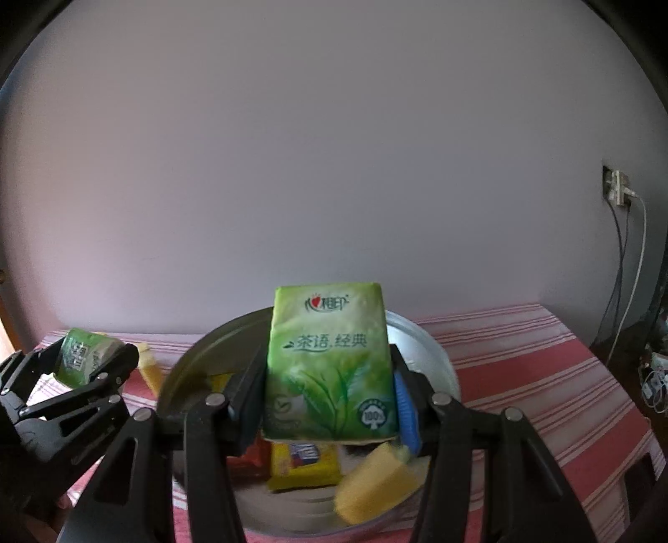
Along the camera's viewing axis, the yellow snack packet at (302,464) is 162 mm out.
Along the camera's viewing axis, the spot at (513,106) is 210 mm out.
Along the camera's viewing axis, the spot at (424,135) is 253 mm out.
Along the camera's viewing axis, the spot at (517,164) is 255 mm out.
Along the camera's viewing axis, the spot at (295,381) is 91 mm out.
